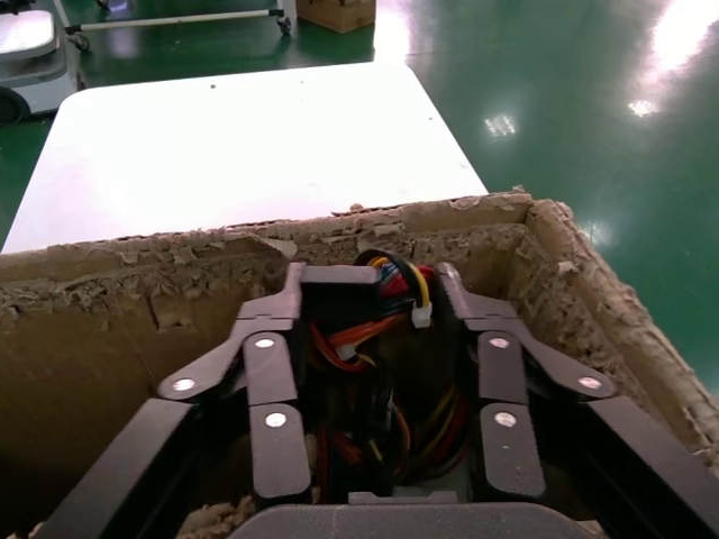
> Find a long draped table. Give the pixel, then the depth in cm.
Not in view.
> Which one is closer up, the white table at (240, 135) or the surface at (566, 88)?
white table at (240, 135)
